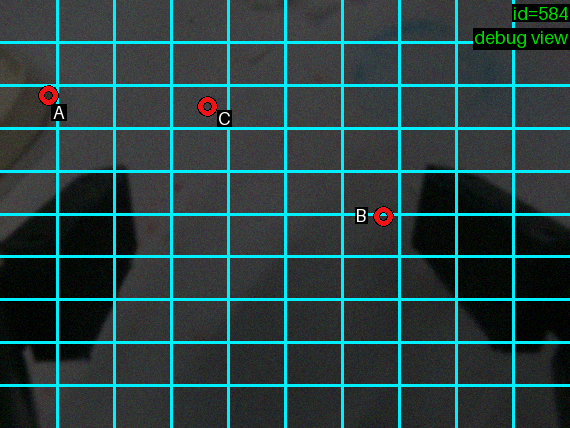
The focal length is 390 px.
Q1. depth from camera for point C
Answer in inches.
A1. 6.4

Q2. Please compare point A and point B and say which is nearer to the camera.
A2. point B

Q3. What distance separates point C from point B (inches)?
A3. 3.5

